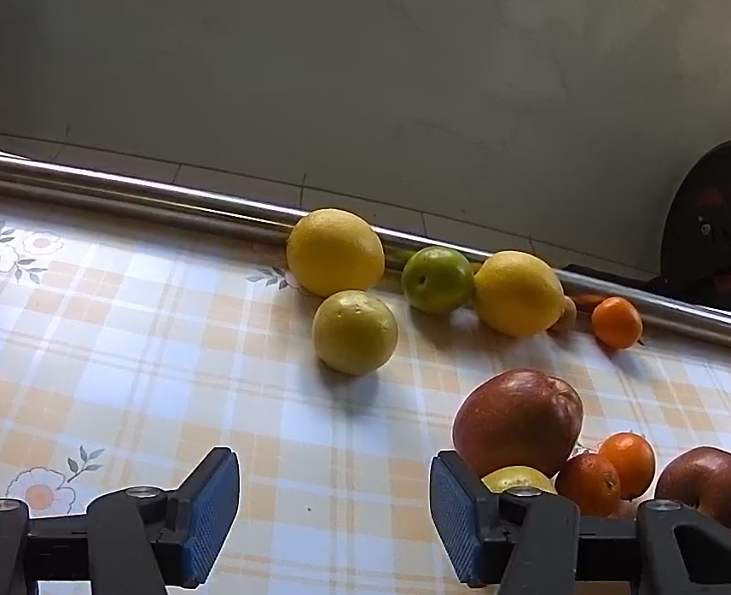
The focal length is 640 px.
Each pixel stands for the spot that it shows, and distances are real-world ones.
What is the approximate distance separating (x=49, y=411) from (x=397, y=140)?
1.280 meters

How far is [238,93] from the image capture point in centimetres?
137.8

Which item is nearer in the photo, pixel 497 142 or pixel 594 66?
pixel 594 66

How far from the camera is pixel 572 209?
1584 mm

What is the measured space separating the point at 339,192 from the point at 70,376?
127.7 centimetres

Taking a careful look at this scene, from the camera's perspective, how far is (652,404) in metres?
0.424

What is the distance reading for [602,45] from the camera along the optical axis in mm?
1322

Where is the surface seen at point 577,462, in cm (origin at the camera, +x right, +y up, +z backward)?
(11.3, -8.6, -31.7)

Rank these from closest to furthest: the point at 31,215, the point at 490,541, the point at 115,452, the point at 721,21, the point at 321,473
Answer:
the point at 490,541 < the point at 115,452 < the point at 321,473 < the point at 31,215 < the point at 721,21

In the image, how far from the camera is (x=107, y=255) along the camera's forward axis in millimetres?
386

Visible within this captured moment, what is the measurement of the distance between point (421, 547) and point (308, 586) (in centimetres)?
6.0

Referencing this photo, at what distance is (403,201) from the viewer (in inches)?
61.62

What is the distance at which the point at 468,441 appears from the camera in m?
0.314

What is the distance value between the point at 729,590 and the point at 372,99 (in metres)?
1.422

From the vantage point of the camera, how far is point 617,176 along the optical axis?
1526 mm

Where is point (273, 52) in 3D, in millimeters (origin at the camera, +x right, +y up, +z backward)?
(-198, 540, -1326)

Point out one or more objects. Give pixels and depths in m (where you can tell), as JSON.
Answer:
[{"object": "lemon", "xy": [335, 252], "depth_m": 0.388}, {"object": "large red apple", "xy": [519, 422], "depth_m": 0.302}, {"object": "small tangerine", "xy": [617, 320], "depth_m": 0.453}, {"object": "metal pole", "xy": [139, 196], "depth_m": 0.416}, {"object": "yellow-green citrus", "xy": [516, 478]}]

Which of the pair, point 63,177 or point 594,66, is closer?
point 63,177
